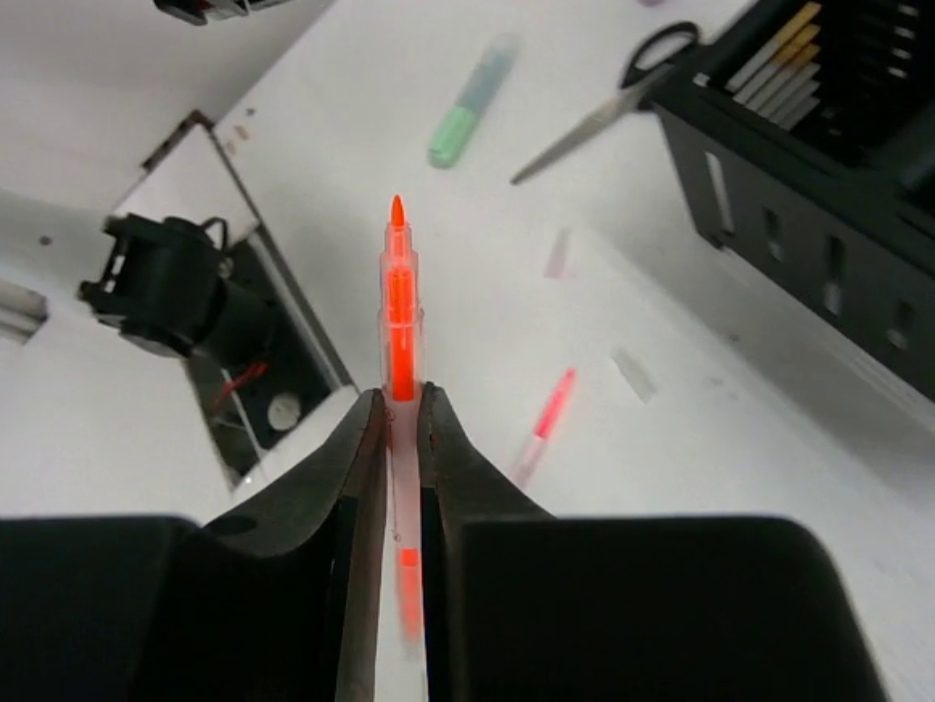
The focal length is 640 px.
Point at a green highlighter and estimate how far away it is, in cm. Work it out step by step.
Location: (449, 142)
Endpoints: (435, 166), (511, 35)
Size in pixels = sqrt((511 - 435)^2 + (166 - 35)^2) = 151 px
Actual size ≈ 12.5 cm
Depth = focal length * actual size / size in pixels = 640 * 12.5 / 151 = 53.0 cm
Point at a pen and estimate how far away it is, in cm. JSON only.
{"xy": [399, 260], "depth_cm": 12.8}
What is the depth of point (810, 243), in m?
0.255
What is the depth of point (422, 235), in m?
0.482
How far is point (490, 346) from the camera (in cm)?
42.0
